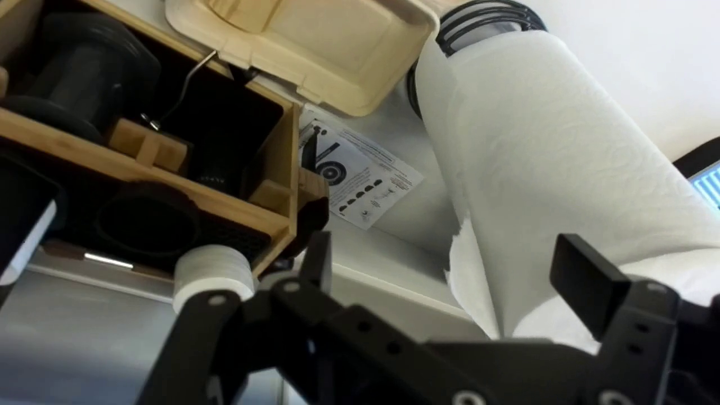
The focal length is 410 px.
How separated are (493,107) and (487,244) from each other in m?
0.115

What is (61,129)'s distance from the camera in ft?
0.957

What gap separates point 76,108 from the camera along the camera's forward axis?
0.309 m

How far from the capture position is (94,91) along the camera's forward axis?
1.101 ft

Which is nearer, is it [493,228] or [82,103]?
[493,228]

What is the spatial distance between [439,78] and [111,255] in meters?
0.318

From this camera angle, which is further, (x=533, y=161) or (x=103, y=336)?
(x=103, y=336)

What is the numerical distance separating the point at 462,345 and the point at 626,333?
35mm

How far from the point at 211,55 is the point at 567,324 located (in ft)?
1.277

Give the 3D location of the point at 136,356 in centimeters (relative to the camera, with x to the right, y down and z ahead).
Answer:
(-20.5, 13.8, 37.5)

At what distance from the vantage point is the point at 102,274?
0.363 meters

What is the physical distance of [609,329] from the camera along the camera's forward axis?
0.091 meters

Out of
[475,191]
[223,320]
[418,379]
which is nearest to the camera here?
[418,379]

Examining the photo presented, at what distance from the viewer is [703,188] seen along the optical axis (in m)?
0.626

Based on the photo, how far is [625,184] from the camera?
246mm

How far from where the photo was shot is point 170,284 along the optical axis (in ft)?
1.305

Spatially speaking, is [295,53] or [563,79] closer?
[563,79]

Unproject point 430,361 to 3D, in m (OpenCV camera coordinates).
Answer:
(0.013, 0.030, 0.077)

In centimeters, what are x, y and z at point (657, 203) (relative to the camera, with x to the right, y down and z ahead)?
(16.6, 0.0, 23.3)

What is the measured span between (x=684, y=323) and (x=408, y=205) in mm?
523

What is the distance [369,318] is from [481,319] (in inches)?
6.83

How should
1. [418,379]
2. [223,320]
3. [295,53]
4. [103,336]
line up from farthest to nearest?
[295,53] > [103,336] > [223,320] > [418,379]

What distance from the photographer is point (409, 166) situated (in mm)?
572
